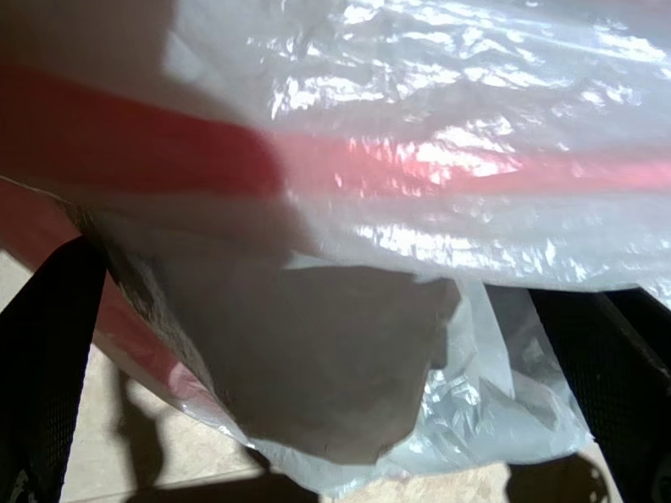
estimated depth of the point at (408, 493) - 57.8 centimeters
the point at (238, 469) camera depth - 47.2 centimeters
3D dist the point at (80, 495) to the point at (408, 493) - 32.8 centimeters
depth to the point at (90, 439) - 39.8 centimeters
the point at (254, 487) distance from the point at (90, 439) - 16.0 centimeters
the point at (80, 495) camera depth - 40.5 centimeters
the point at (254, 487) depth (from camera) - 48.8 centimeters
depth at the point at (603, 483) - 68.7 centimeters
